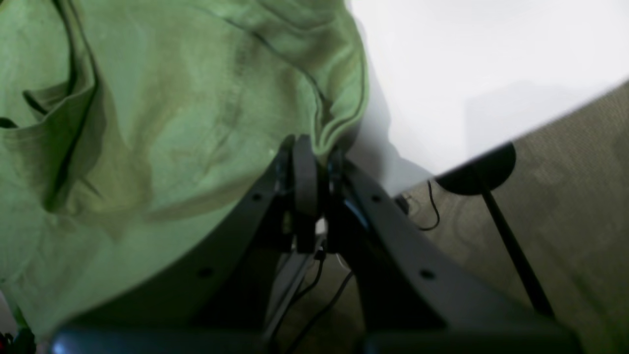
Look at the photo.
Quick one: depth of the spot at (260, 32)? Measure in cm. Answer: 12.1
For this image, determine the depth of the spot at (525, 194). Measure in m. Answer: 0.721
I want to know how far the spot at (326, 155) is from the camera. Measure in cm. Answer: 10.4
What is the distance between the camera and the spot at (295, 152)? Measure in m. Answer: 0.104
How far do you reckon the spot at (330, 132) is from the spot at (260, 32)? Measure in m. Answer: 0.059
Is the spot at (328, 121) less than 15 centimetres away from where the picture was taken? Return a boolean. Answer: true
